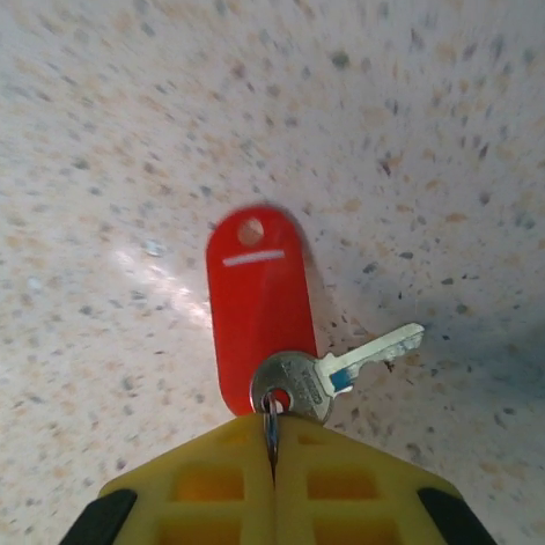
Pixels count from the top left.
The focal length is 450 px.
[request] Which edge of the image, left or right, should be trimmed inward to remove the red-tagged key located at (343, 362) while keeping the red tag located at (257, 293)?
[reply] right
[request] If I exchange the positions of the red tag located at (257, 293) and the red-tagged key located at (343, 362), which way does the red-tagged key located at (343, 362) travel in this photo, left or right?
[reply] left
